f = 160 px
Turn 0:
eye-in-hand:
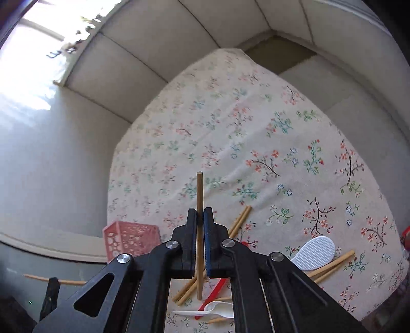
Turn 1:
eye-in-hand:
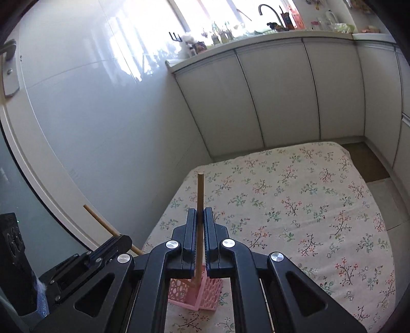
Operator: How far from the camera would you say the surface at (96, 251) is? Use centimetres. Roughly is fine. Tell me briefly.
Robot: Depth: 13 cm.
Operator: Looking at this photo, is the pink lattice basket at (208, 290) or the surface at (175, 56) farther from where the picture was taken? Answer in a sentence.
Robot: The surface at (175, 56) sits farther back.
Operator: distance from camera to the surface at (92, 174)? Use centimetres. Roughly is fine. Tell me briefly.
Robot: Approximately 39 cm.
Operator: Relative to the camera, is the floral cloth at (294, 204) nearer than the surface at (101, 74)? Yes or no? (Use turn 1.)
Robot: Yes.
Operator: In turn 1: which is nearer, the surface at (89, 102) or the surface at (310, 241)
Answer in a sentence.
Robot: The closer one is the surface at (310, 241).
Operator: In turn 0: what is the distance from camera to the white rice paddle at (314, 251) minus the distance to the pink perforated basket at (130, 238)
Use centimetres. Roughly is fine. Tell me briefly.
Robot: Close to -8 cm.
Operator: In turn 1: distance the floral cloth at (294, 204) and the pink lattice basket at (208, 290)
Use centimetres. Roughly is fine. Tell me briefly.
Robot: roughly 27 cm
